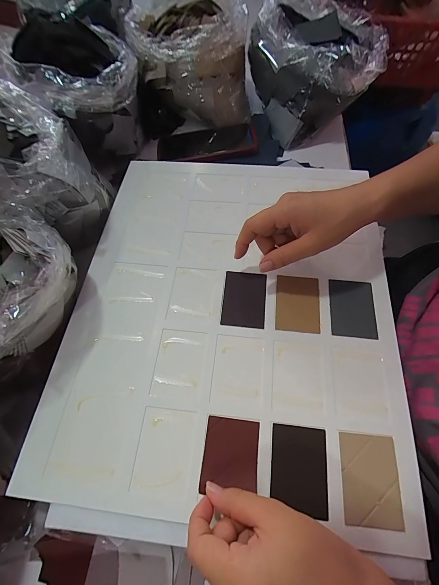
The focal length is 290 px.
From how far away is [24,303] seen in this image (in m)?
0.250

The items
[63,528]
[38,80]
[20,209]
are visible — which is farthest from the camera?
[38,80]

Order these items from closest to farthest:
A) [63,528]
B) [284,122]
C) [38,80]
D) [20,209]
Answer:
[63,528] < [20,209] < [38,80] < [284,122]

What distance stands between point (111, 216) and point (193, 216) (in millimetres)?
114

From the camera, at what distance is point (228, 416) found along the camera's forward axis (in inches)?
10.70

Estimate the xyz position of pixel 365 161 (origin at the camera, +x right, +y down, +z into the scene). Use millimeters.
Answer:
(508, -458, 1000)

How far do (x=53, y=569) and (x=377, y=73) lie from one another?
744mm

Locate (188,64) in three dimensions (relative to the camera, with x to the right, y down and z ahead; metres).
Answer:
(-0.050, -0.364, 0.458)

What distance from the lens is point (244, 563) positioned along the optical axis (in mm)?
174

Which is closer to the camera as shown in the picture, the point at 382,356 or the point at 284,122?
the point at 382,356

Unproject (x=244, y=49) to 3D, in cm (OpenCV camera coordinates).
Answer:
(4.2, -40.5, 47.7)

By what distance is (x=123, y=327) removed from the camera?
1.032 feet

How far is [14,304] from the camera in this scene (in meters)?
0.245

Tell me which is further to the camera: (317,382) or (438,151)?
(438,151)

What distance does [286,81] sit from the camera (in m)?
0.465

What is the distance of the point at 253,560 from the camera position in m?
0.175

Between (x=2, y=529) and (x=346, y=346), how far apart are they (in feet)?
1.209

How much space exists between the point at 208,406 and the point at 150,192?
0.303 m

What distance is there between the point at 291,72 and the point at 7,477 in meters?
0.636

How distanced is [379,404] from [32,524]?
1.154ft

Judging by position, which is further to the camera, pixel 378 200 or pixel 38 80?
pixel 38 80

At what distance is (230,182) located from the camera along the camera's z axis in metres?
0.411

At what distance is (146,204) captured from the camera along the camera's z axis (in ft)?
1.318
